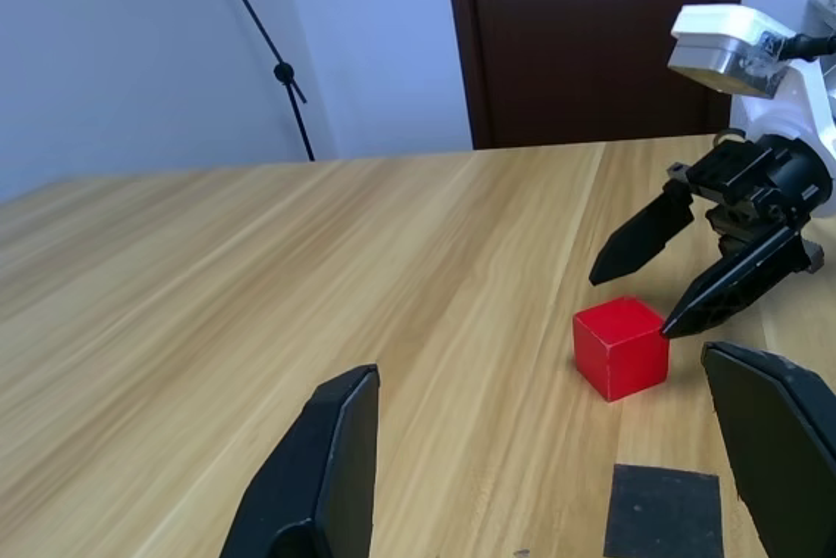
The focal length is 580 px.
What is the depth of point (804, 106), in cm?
27.7
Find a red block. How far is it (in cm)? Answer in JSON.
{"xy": [623, 354], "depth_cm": 31.3}
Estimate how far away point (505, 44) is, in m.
1.75
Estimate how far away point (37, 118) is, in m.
1.07
